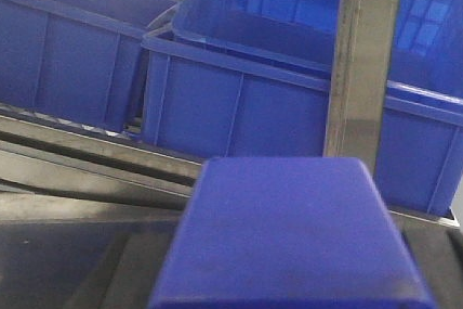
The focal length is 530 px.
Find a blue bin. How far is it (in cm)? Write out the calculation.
Location: (291, 294)
Opposite edges: (158, 279), (422, 279)
Size in pixels = 422 − 158 = 264 px
Real size ≈ 3.7 cm
Distance = focal length × real size ÷ size in pixels = 530 × 3.7 ÷ 264 = 7.4 cm
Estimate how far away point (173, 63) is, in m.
0.714
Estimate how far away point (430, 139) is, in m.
0.727
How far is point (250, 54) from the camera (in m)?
0.708
